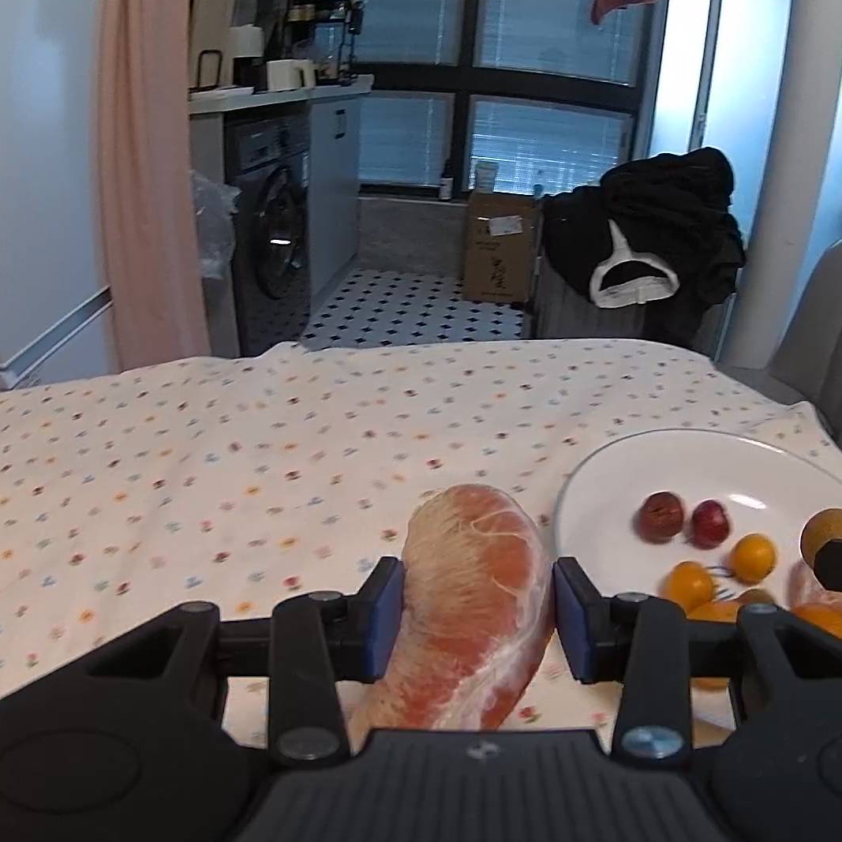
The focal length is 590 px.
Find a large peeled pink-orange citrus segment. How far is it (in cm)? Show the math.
Location: (472, 600)
Endpoints: (403, 610), (543, 653)
Apparent span = √((543 − 403)² + (653 − 610)²) = 146 px
Real span ≈ 3.2 cm
Distance from the camera = focal length × real span ÷ apparent span = 590 × 3.2 ÷ 146 = 12.9 cm
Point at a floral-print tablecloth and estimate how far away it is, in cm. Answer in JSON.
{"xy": [172, 473], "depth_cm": 31.8}
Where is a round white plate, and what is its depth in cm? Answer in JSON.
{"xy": [827, 481], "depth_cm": 31.4}
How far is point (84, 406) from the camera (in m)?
0.37
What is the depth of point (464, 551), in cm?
13.7
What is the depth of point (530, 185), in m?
2.59
